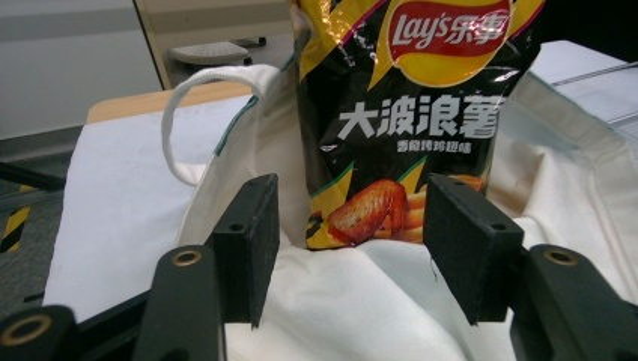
Q: What is the Euclidean distance between point <279, 56> and point <387, 232> (m)? Answer in a sentence.
A: The distance is about 1.989 metres.
Q: How much distance separates the camera from point <256, 112> (m)? Tell me briefly.
A: Close to 0.205 metres.
Q: Is point <294, 149> nearer to the camera than point <119, 36>, or the other way round? Answer in a sentence.
A: Point <294, 149> is nearer the lens.
